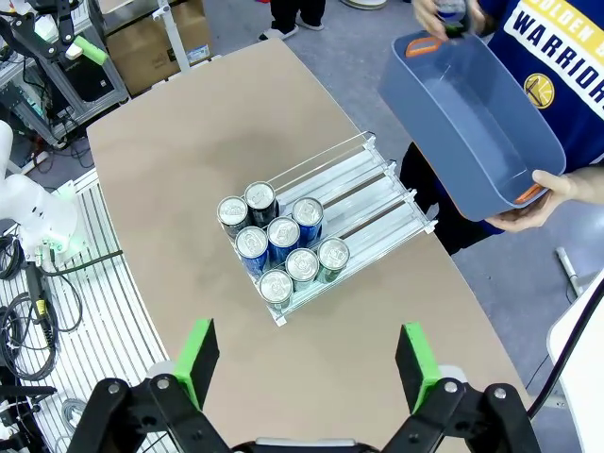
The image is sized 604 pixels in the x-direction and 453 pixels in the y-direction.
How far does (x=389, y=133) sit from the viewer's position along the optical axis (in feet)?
5.984

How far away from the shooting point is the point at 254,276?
64.3cm

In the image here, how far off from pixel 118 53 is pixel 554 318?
2920mm

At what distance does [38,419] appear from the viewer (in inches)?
24.87

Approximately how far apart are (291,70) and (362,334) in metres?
0.666

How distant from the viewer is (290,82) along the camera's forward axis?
0.803 meters

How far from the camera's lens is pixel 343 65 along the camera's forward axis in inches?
76.71

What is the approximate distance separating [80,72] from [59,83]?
14.24 inches

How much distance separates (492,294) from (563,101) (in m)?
1.432

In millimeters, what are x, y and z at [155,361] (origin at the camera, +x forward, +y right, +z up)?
(714, -348, -303)

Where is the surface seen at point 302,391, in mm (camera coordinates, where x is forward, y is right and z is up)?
(587, 1, -293)

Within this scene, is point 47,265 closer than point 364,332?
No

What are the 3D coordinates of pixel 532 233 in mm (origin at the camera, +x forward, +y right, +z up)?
(1696, 1376, 3)

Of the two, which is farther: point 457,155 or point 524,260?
point 524,260

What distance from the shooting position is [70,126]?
159.2cm

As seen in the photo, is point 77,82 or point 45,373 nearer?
point 45,373

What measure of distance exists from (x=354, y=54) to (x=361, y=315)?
190.2cm

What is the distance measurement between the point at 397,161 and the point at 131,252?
148.8cm

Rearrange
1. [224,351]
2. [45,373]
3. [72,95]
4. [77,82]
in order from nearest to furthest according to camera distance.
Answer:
1. [224,351]
2. [45,373]
3. [72,95]
4. [77,82]

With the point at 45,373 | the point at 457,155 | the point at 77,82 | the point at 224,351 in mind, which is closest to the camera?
the point at 457,155

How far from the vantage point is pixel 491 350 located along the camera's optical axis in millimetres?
613

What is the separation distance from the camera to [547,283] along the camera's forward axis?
1618mm

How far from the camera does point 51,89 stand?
1503 millimetres
